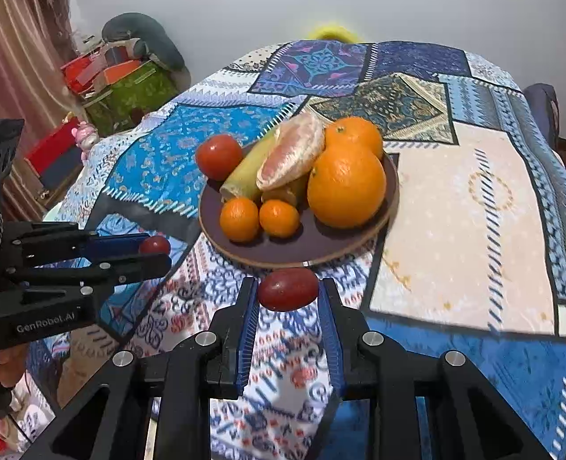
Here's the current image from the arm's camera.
1. From the camera's point of view, is the spot at pixel [322, 48] or the brown plate at [293, 250] farther away?
the spot at pixel [322, 48]
2. The tomato at [219, 156] vs the pomelo wedge at [293, 158], which is nearer the lens?
the pomelo wedge
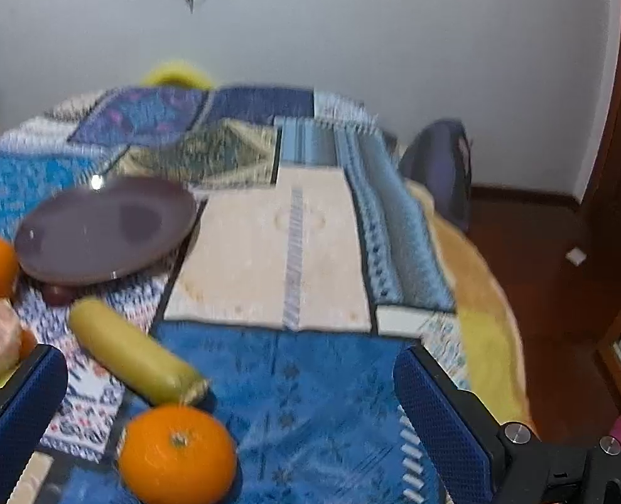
3. From the camera's point of view, is the dark bag at [434, 172] or the spot at pixel [176, 98] farther away?
the dark bag at [434, 172]
4. The blue patchwork cloth at [304, 267] vs the spot at pixel [500, 73], which is nearer the lens?
the blue patchwork cloth at [304, 267]
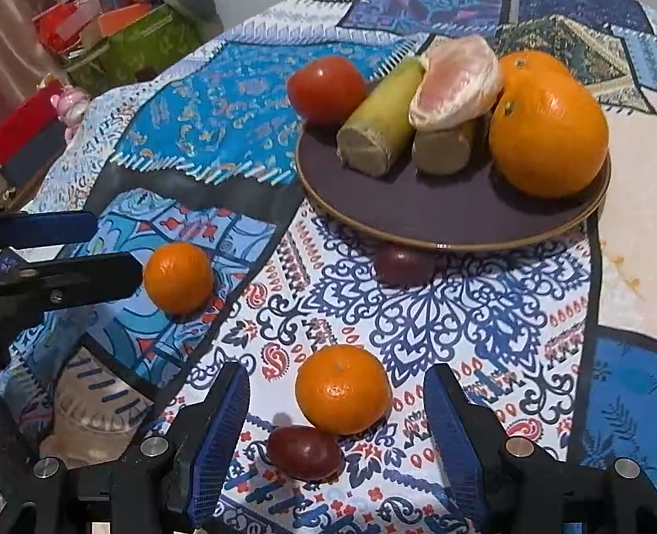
5. From the camera's point of view, is the small dark red fruit at [305, 451] or the tomato at [326, 89] farther away?
the tomato
6. The peeled pomelo segment at [457, 82] vs the spot at pixel [92, 16], which is nearer the lens?
the peeled pomelo segment at [457, 82]
